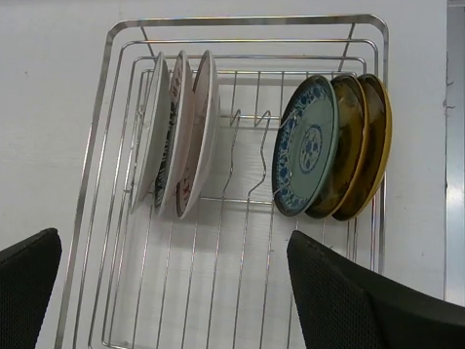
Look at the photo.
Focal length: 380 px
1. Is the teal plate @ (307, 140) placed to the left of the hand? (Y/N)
N
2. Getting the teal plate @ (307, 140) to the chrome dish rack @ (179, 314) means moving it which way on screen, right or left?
left
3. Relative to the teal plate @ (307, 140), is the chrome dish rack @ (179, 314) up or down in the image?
down
